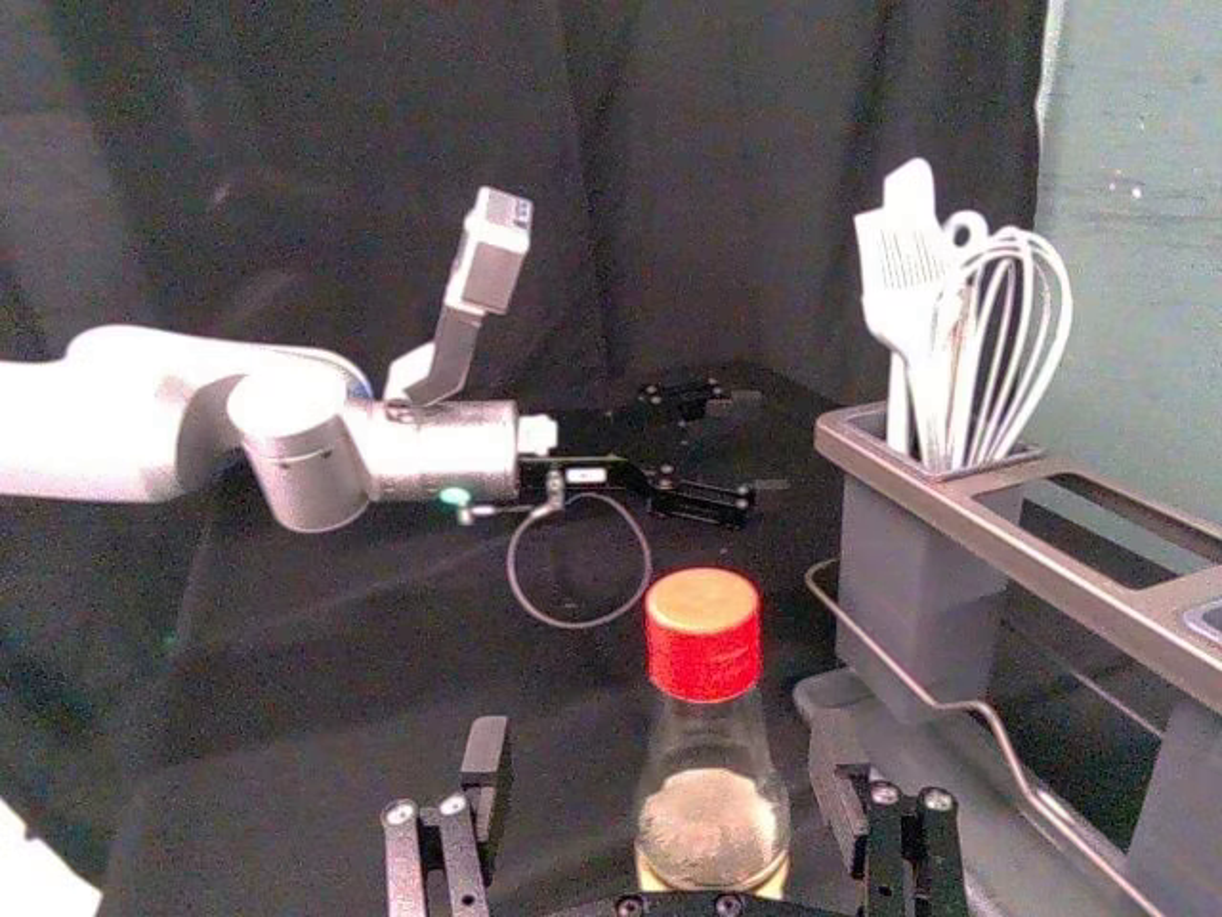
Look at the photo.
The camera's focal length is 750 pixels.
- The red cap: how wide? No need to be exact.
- That'd be about 3 cm.
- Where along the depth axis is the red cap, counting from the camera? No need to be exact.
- That's 19 cm.
